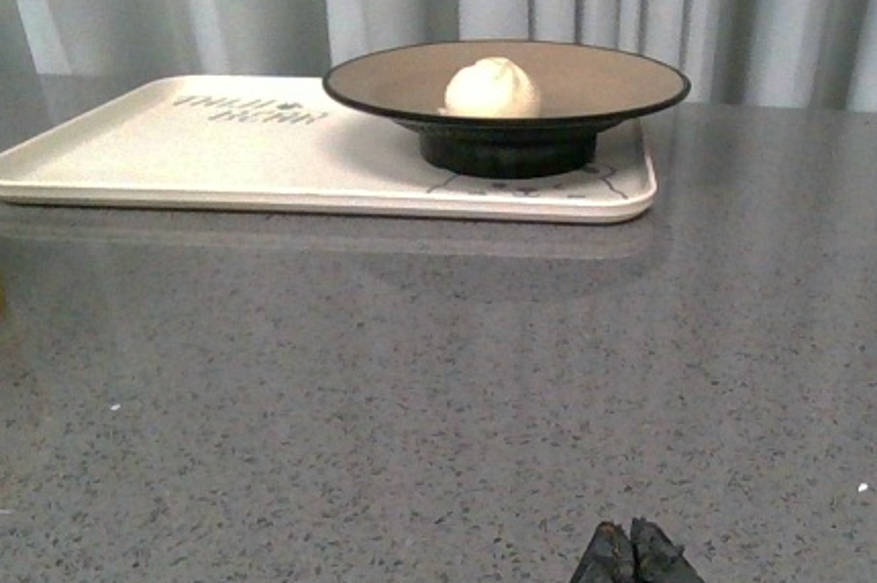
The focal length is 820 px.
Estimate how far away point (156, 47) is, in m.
0.745
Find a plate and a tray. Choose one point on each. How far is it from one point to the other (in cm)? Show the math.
Plate: pixel (592, 88), depth ≈ 55.8 cm
Tray: pixel (211, 143), depth ≈ 54.5 cm
Difference in the image plane ≈ 26.1 cm
Depth difference = 55.8 - 54.5 = 1.3 cm
Distance = sqrt(difference in the image plane^2 + depth difference^2) = sqrt(26.1^2 + 1.3^2) = 26.1 cm
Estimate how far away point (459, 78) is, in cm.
48.5
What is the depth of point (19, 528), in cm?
23.0
